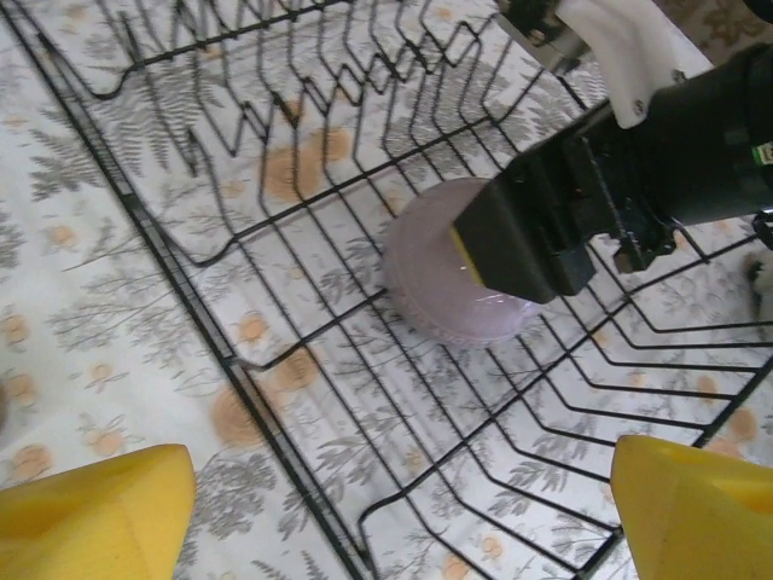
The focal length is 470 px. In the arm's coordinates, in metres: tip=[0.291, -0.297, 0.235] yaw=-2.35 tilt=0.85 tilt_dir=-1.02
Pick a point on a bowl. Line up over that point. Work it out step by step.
Bowl: pixel (423, 284)
Going straight down, the gripper lands at: (309, 470)
Error right in the image: about 0.056 m
Error up in the image: about 0.101 m
Image right, in the arm's axes = (cos(yaw), sin(yaw)) = (cos(-2.35), sin(-2.35)) = (-0.703, -0.711)
Image up, in the arm's axes = (-sin(yaw), cos(yaw)) = (0.711, -0.703)
Move = error right * image right + error up * image up = 0.056 * (-0.703, -0.711) + 0.101 * (0.711, -0.703) = (0.032, -0.111) m
New position = tip + move = (0.291, -0.297) + (0.032, -0.111) = (0.323, -0.408) m
Length of the move = sqrt(0.032^2 + (-0.111)^2) = 0.116 m
Lined up already (within 0.02 m)? 0.116 >= 0.02, so no
